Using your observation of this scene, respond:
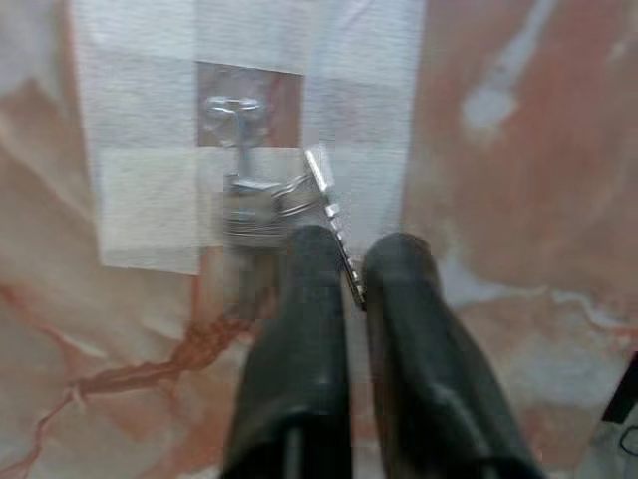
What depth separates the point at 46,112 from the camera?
0.11 m

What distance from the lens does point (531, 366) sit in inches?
6.25

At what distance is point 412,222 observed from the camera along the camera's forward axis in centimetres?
13.1

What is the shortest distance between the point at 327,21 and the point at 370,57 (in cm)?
1.5

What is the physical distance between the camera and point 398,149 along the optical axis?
0.396 ft

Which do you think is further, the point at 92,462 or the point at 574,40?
the point at 92,462

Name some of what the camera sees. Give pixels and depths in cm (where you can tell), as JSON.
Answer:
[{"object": "metal hook", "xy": [231, 110], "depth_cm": 11.4}, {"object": "key", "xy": [334, 225]}]

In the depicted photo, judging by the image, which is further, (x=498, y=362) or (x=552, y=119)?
(x=498, y=362)

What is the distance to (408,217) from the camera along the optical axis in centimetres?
13.0

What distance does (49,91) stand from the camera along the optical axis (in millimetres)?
109

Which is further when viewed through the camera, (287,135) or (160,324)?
(160,324)

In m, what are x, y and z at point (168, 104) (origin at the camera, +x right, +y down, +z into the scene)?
(-0.043, -0.037, 0.112)

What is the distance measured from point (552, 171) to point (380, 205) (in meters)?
0.06

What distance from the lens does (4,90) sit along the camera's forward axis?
0.354ft

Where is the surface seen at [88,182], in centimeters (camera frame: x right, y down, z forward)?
(-6.9, -1.7, 11.9)

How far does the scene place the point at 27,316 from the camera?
0.14 m

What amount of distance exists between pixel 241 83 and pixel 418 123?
2.03 inches

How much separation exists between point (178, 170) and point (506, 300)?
120mm
